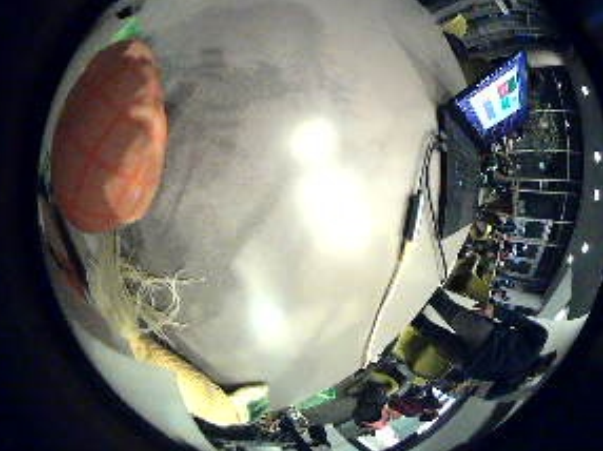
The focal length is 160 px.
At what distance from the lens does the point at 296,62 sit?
9.6 cm

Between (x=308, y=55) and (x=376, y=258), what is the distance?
0.757ft

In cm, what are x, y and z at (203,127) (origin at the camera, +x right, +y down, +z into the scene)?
(-7.3, -6.5, 9.1)

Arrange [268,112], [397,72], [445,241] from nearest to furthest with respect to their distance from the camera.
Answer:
[268,112] → [397,72] → [445,241]

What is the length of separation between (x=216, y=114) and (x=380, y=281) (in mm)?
244

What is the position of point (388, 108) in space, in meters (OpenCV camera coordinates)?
(0.104, -0.139, 0.139)

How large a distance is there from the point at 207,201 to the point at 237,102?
7.7cm

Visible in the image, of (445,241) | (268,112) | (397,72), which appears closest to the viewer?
(268,112)

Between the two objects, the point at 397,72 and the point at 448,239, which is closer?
the point at 397,72

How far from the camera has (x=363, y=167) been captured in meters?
0.143

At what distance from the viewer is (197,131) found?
90 mm

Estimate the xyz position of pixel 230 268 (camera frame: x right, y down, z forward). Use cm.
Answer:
(-5.5, 3.5, 12.1)

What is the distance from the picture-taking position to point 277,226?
0.415ft

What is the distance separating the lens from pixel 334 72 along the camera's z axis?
0.109 m

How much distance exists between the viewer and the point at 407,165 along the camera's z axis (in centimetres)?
16.7

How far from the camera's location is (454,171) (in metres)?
0.201

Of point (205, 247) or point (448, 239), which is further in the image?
point (448, 239)

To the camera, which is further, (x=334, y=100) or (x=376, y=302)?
(x=376, y=302)

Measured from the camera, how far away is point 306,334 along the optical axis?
163mm

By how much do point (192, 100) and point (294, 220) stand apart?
0.124 metres

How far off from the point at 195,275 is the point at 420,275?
0.316 meters

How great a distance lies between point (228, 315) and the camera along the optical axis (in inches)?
5.04

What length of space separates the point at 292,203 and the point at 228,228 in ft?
0.170
